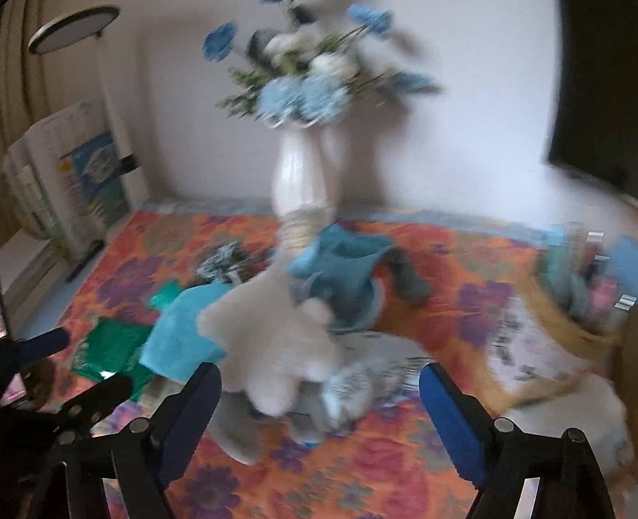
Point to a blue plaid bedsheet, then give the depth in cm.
Not in this picture.
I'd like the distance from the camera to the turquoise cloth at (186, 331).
21.7 centimeters.
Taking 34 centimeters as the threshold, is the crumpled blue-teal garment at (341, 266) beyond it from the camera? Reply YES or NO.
NO.
